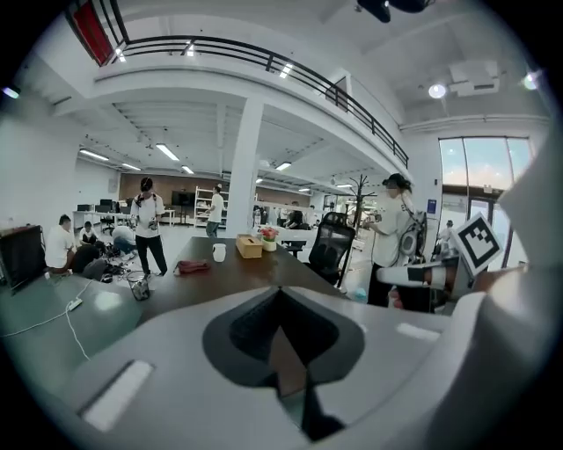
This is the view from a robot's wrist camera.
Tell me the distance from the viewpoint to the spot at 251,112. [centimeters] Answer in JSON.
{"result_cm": 117.4}
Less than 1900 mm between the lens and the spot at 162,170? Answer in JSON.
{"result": false}
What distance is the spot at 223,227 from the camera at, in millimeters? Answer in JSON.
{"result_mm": 5508}
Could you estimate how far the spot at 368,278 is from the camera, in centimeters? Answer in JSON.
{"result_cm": 244.1}
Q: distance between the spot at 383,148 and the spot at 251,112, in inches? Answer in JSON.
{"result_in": 104.9}
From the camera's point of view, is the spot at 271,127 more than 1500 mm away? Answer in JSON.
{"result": true}
